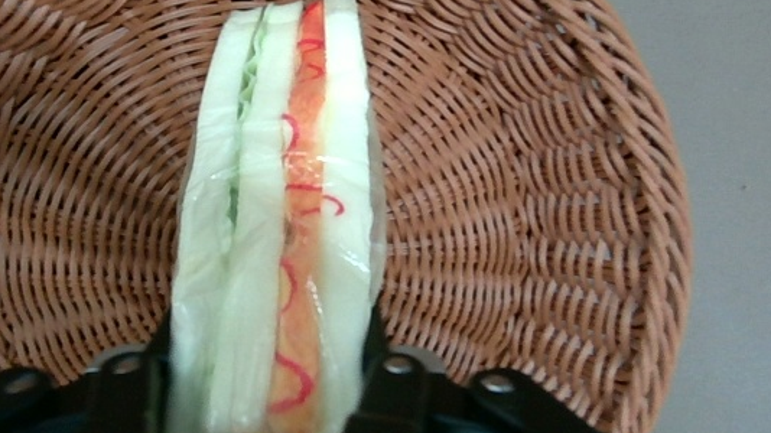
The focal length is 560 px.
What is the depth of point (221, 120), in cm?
16.1
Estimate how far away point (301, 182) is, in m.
0.146
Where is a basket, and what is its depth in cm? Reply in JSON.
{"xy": [15, 147], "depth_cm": 21.5}
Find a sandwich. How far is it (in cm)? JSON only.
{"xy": [282, 204], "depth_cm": 14.2}
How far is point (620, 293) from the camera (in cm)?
20.2
